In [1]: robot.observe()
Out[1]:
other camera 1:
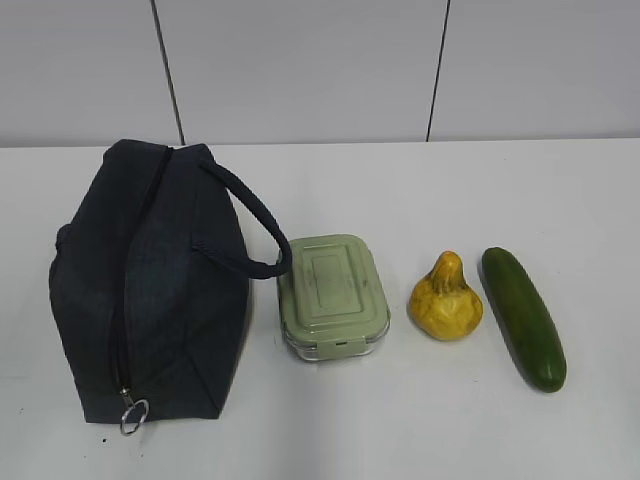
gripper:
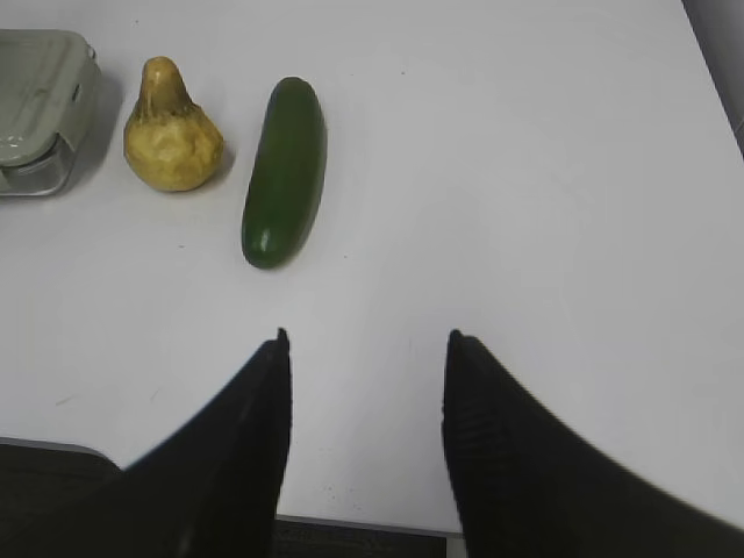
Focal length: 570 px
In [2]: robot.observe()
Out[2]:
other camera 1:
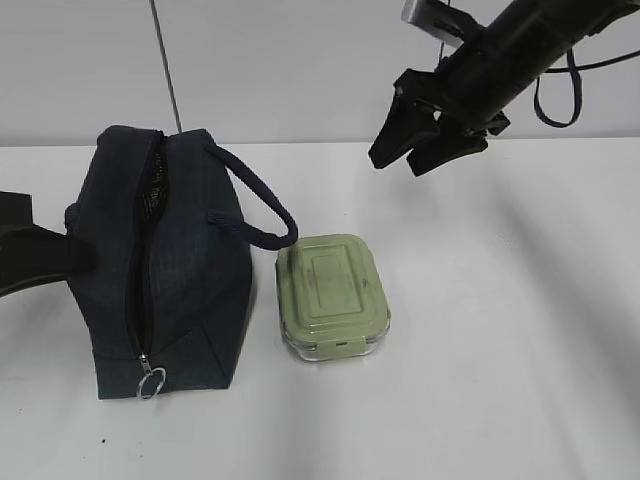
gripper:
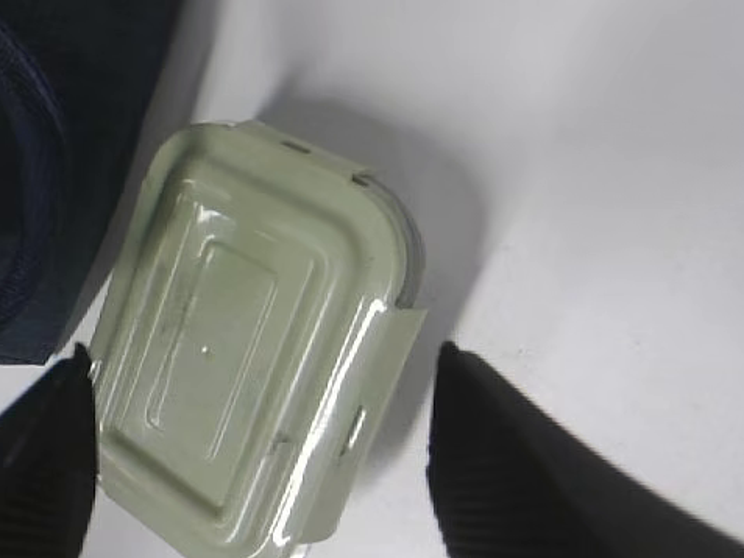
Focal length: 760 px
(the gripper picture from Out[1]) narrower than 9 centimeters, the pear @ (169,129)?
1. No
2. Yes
2.
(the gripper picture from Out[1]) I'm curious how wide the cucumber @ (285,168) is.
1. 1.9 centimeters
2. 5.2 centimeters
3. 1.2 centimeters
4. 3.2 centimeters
2.
